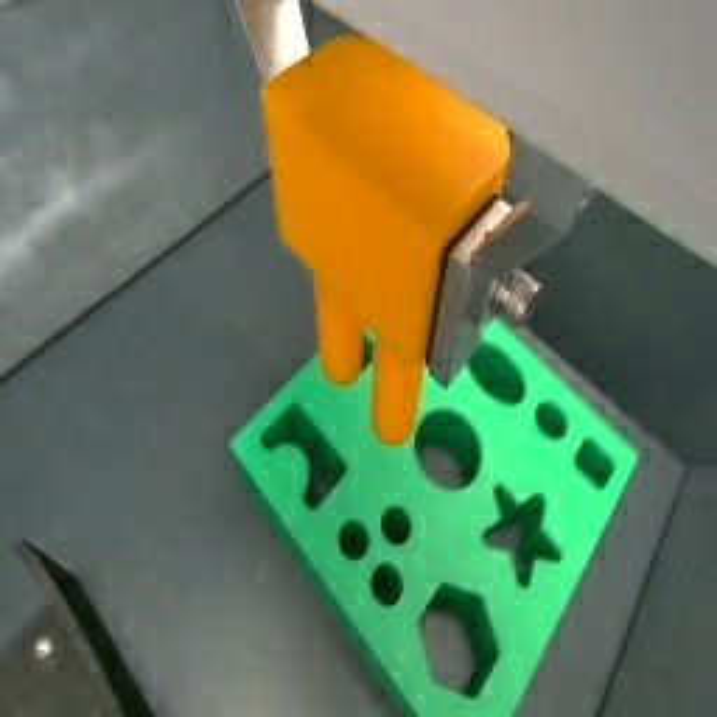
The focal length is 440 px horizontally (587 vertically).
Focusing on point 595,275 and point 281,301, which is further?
point 281,301

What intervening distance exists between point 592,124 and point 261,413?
30.5 cm

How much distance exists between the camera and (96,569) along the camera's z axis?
333 mm

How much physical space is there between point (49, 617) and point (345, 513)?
220 millimetres

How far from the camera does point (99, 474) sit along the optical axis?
1.196ft

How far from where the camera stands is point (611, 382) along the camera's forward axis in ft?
1.366

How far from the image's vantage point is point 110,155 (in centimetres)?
43.9

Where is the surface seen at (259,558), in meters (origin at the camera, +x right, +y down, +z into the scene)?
(-0.072, 0.119, 0.344)

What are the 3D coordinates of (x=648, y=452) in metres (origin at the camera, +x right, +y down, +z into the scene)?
(0.277, 0.066, 0.403)

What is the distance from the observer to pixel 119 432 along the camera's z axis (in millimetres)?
382

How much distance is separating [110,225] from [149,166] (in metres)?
0.063

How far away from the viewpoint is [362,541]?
12.92 inches

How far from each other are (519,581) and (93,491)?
342mm

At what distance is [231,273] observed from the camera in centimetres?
46.6

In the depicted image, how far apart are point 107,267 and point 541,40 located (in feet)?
1.524

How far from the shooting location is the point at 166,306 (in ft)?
1.453

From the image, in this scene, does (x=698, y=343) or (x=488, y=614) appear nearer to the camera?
(x=488, y=614)

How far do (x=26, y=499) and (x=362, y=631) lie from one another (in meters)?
0.284

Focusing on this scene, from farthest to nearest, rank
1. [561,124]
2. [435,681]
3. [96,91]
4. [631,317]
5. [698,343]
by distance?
[96,91] > [631,317] > [698,343] > [435,681] > [561,124]

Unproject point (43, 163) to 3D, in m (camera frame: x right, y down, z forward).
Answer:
(-0.291, -0.138, 0.410)

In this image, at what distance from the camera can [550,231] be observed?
0.327 feet

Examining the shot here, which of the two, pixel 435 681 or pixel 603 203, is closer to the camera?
pixel 435 681

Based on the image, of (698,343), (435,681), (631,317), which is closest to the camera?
(435,681)
